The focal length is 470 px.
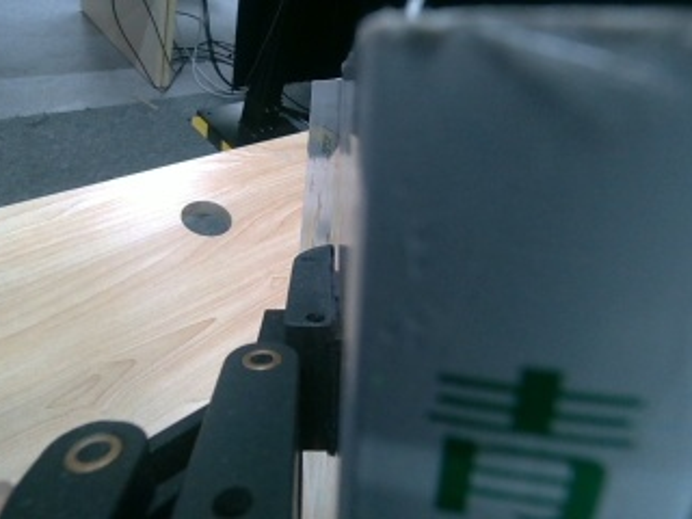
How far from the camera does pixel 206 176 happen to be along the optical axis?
504 millimetres

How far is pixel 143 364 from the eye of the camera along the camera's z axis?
34.2cm

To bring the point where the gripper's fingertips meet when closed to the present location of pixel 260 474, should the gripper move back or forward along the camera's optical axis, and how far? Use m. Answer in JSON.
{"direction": "back", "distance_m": 0.055}

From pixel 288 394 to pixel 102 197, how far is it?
0.43m

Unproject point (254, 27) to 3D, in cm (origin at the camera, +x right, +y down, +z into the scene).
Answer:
(-28.3, -71.4, 142.5)

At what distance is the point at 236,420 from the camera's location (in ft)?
0.22

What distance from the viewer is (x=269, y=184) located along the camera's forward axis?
1.742ft

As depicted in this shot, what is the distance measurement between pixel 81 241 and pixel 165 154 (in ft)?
3.69

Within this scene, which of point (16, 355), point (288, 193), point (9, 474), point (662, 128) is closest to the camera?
point (662, 128)

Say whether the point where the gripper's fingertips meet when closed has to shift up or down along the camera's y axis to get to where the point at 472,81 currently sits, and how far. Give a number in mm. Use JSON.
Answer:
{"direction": "up", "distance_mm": 24}

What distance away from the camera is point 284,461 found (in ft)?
0.20

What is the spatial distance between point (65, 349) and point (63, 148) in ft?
3.93

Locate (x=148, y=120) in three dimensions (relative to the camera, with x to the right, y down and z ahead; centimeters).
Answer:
(-64.9, -45.7, 150.7)

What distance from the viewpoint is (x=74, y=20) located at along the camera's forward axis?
5.714ft

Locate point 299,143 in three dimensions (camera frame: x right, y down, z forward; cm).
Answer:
(-6.1, -15.0, 60.8)

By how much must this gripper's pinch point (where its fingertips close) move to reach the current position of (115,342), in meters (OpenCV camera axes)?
(-0.178, 0.055, 0.231)

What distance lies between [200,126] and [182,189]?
1208mm

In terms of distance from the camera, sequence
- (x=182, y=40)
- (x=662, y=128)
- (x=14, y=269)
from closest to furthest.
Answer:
(x=662, y=128) < (x=14, y=269) < (x=182, y=40)

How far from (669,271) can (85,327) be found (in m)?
0.38

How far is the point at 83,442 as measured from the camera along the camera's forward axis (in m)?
0.07

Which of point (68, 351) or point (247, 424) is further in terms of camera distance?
point (68, 351)

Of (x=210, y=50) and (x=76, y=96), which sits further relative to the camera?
(x=210, y=50)

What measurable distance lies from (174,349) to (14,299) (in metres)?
0.12

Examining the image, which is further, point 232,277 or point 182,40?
point 182,40

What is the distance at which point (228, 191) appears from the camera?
500 mm

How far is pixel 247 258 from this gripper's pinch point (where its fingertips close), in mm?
347

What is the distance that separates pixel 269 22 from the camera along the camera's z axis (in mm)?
1417
